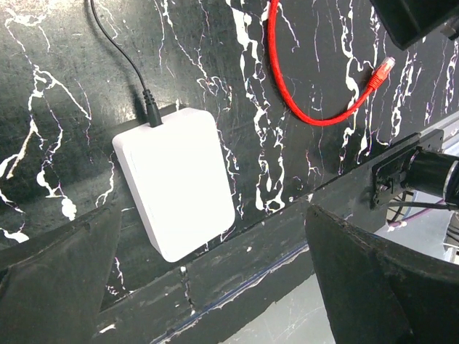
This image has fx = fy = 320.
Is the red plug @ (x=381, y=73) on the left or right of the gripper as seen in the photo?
right
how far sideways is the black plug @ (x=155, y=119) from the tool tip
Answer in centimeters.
left by 3.9
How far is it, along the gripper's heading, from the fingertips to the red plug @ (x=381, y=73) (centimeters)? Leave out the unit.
23.3
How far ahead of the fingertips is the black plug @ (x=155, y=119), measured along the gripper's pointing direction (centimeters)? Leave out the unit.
7.9
